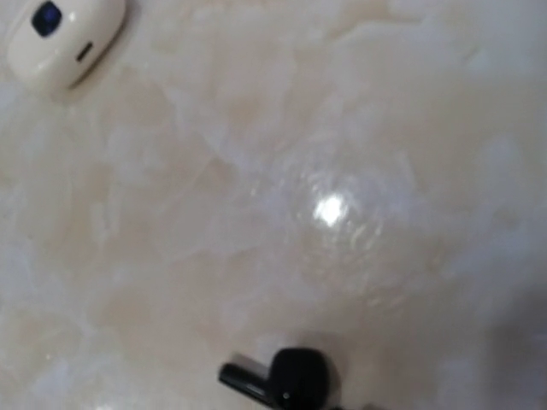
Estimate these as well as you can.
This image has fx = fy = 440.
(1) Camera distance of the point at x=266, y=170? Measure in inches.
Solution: 5.0 in
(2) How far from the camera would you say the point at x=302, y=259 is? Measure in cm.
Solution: 11.7 cm
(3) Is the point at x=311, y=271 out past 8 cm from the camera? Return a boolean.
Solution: true
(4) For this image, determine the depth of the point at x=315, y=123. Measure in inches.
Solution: 4.9 in
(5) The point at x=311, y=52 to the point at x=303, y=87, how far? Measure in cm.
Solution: 1.2 cm
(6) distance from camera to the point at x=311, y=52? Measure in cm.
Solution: 12.8 cm
